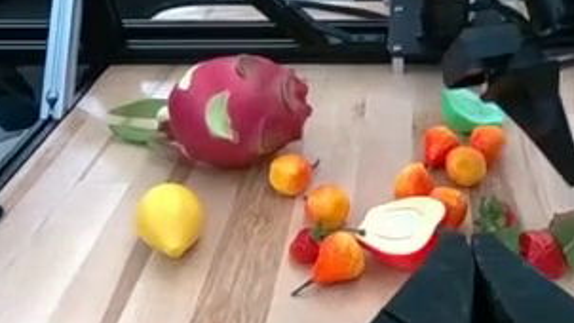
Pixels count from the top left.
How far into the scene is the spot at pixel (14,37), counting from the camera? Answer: Around 74.2 centimetres
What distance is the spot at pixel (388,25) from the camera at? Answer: Around 67.5 centimetres
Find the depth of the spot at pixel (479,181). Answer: Around 46.5 centimetres
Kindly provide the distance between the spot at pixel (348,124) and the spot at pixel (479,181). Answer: Around 13.9 centimetres
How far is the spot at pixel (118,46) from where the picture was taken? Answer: Around 69.6 centimetres
